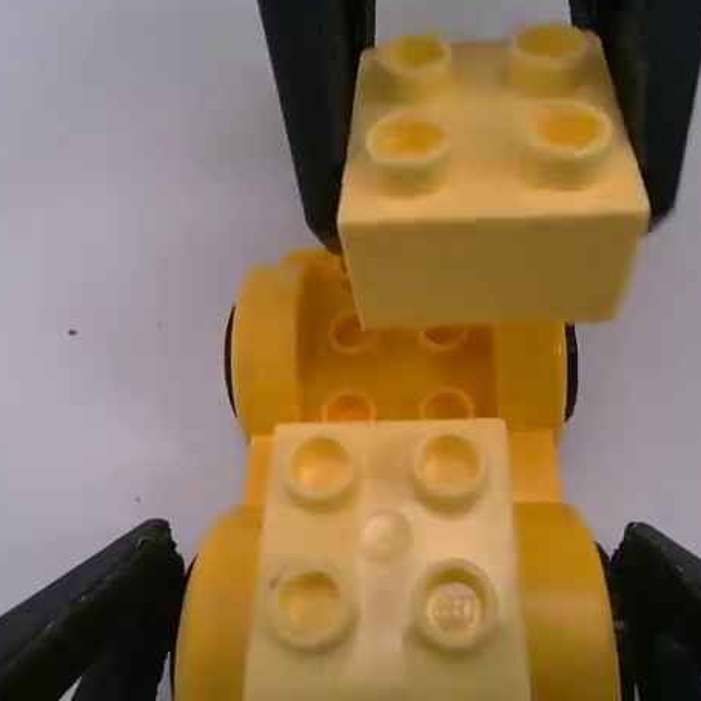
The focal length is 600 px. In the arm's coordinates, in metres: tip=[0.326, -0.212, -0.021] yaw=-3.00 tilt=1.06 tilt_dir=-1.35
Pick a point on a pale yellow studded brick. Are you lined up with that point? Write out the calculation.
Pale yellow studded brick: at (385, 535)
Spot straight below the gripper: (393, 555)
Error right in the image ≈ 0.003 m
Error up in the image ≈ -0.003 m
Image right, in the arm's axes = (cos(yaw), sin(yaw)) = (cos(-3.00), sin(-3.00)) = (-0.990, -0.141)
Image up, in the arm's axes = (-sin(yaw), cos(yaw)) = (0.141, -0.990)
Move = error right * image right + error up * image up = 0.003 * (-0.990, -0.141) + (-0.003) * (0.141, -0.990) = (-0.003, 0.003) m
Target = tip + move = (0.326, -0.212) + (-0.003, 0.003) = (0.323, -0.209) m
Distance to move = sqrt((-0.003)^2 + 0.003^2) = 0.004 m
Lined up (within 0.02 m)? 0.004 < 0.02, so yes
